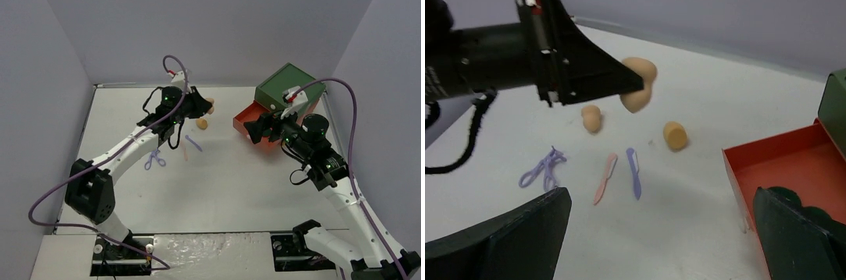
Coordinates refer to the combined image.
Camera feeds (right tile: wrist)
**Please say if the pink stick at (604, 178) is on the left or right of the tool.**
left

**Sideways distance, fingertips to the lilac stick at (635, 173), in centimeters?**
4.4 cm to the left

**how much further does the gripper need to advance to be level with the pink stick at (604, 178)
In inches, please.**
roughly 9.5 in

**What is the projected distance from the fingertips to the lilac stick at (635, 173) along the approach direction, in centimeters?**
roughly 24.5 cm

